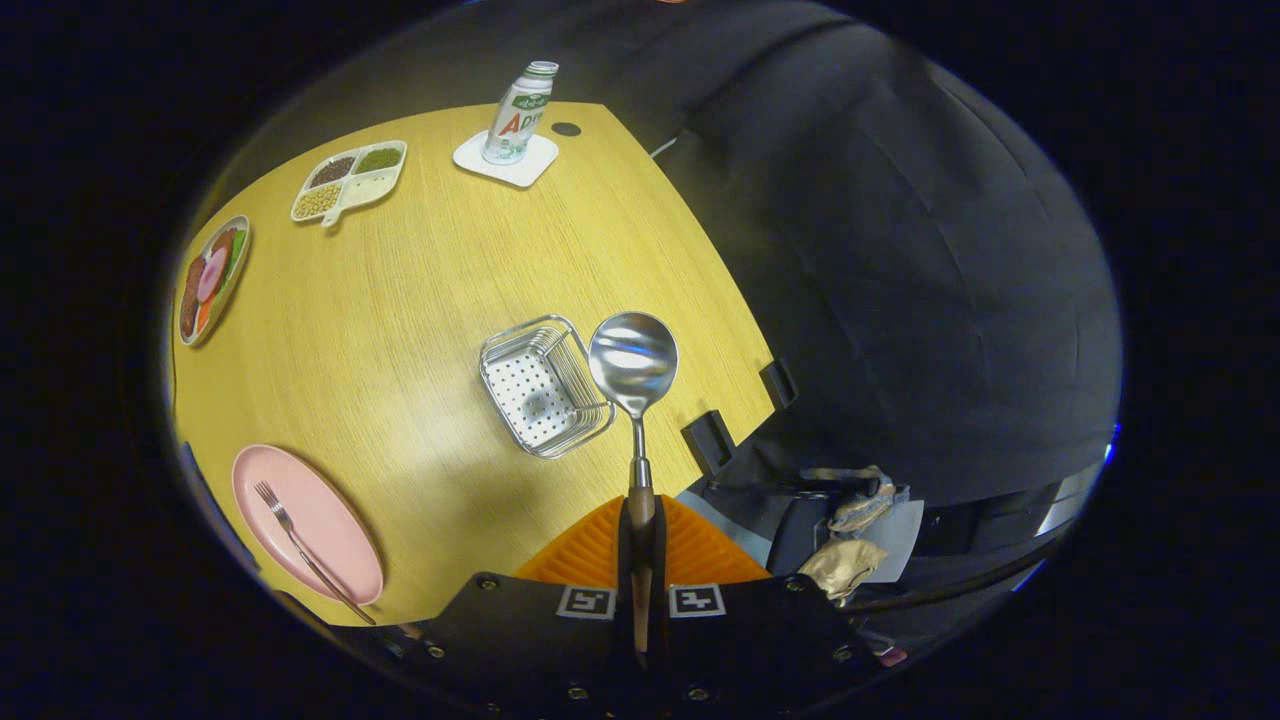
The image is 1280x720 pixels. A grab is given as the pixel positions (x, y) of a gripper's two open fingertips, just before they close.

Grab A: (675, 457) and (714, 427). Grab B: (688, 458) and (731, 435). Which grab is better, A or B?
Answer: B

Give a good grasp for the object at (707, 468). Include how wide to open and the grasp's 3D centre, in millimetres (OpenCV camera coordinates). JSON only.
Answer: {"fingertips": [[685, 460], [728, 425]], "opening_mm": 86, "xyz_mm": [73, 97, 393]}

